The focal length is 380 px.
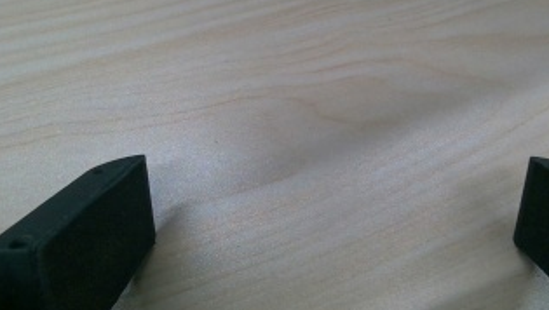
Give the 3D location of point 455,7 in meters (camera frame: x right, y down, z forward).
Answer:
(0.084, -0.068, 0.167)

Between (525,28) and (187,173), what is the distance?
15.9cm

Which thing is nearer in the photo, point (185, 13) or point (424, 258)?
point (424, 258)

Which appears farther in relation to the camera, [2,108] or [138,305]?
[2,108]

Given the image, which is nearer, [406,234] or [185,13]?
[406,234]

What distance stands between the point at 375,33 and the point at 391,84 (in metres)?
0.027

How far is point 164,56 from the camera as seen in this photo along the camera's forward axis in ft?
0.538

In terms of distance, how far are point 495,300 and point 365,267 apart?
1.66 inches

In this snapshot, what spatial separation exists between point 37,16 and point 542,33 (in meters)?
0.230

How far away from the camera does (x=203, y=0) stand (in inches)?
6.99

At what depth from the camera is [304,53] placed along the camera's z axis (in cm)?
16.1

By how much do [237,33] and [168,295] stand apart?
109mm

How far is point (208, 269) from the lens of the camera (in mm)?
125

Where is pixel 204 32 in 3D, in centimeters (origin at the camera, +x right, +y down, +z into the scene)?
(-3.1, -5.5, 16.9)

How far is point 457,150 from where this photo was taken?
139 mm

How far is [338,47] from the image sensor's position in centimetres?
16.1

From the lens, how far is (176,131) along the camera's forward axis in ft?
0.484

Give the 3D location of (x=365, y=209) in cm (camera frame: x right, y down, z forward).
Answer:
(3.2, 1.9, 13.1)

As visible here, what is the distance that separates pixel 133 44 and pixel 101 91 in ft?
0.086

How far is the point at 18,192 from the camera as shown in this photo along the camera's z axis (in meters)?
0.140

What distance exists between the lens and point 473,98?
0.482ft
